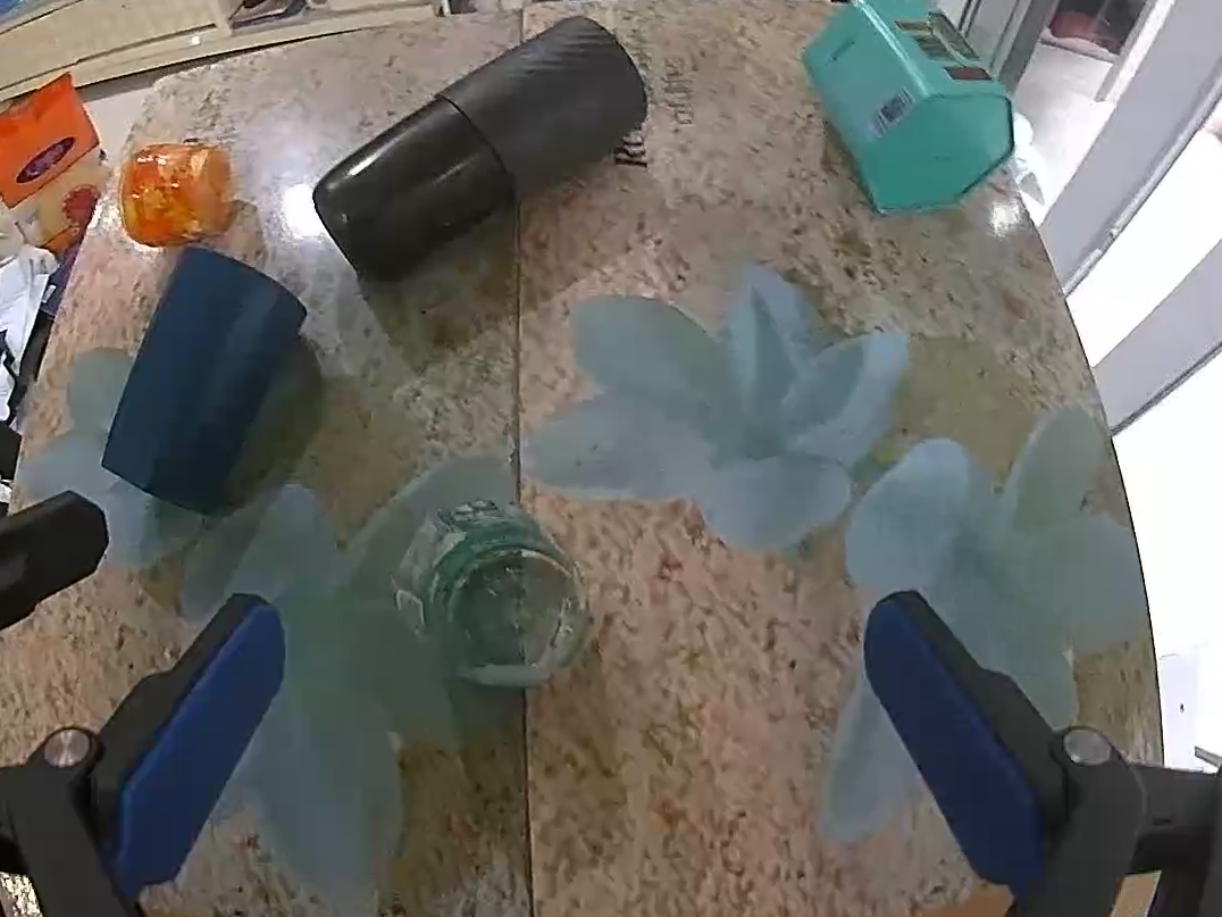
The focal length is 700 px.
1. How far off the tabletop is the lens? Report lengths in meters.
around 0.304 meters
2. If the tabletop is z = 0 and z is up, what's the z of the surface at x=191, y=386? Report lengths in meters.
around 0.055 meters
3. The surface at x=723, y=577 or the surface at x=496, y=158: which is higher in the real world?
the surface at x=496, y=158
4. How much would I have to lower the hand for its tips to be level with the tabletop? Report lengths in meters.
around 0.171 meters
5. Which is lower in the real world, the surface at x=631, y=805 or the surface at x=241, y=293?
the surface at x=631, y=805
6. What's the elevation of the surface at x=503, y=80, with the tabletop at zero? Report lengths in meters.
around 0.075 meters
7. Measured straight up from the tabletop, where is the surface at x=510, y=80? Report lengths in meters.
around 0.075 meters
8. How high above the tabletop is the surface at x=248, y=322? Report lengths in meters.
around 0.056 meters
